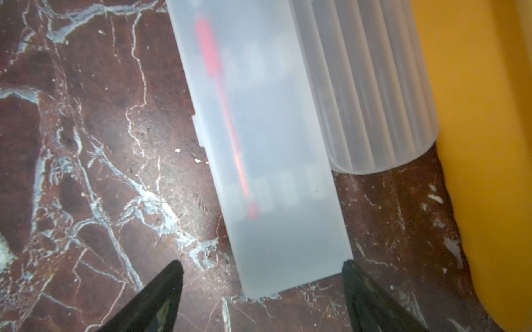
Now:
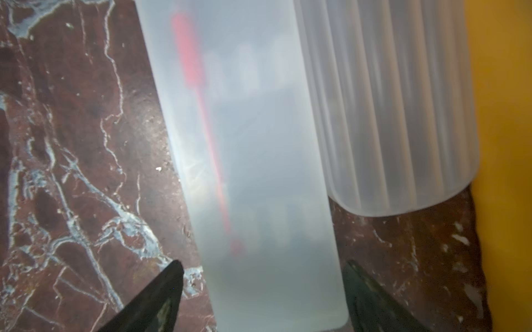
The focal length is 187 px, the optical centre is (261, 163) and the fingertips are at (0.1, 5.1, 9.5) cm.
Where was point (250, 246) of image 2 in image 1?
[265, 208]
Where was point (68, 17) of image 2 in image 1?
[101, 25]
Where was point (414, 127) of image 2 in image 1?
[387, 104]
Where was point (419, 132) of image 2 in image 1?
[392, 108]
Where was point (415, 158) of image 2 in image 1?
[390, 128]
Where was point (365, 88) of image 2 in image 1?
[348, 76]
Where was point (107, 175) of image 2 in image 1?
[130, 158]
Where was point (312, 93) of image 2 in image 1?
[307, 82]
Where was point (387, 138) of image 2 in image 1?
[368, 114]
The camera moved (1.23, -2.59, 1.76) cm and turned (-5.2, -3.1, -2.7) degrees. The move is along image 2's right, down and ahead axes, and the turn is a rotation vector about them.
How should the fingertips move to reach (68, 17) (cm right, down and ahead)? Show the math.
Same point in image 1: (101, 25)
Lens distortion: small
With the camera's turn undone = (101, 25) rotated by (5.2, 3.1, 2.7) degrees = (114, -4)
Parallax in x = 114 − 68 = 46 px
Pixels from centre = 114 − 261 = -147 px
Depth = (focal length × move right − pixels from centre × move ahead) / parallax = (187 × 1.23 − (-147) × 1.76) / 46 = (230.01 − (-258.72)) / 46 = 488.73 / 46 = 10.6 cm
Right of the camera ≈ -11.0 cm
Down from the camera ≈ -7.8 cm
Offset = (right, down, depth) − fingertips = (-11.0, -7.8, 10.6) − (0.1, 5.1, 9.5) = (-11.1, -12.9, 1.1) cm
Is that point where the fingertips would close? no
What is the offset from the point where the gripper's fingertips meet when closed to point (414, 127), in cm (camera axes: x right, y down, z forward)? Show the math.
Same point in image 1: (387, 104)
Lens distortion: small
With the camera's turn undone = (387, 104) rotated by (5.2, 3.1, 2.7) degrees = (410, 89)
Parallax in y = 89 − 127 = -38 px
Pixels from centre = 89 − 163 = -74 px
Depth = (focal length × move down − pixels from centre × move ahead) / parallax = (187 × (-2.59) − (-74) × 1.76) / (-38) = (-484.33 − (-130.24)) / (-38) = -354.09 / (-38) = 9.3 cm
Right of the camera = (x − centre x) × depth / focal length = (414 − 261) × 9.3 / 187 = 7.6 cm
Down from the camera = (y − centre y) × depth / focal length = (127 − 163) × 9.3 / 187 = -1.8 cm
Offset = (right, down, depth) − fingertips = (7.6, -1.8, 9.3) − (0.1, 5.1, 9.5) = (7.5, -6.9, -0.2) cm
Is that point where the fingertips would close? no
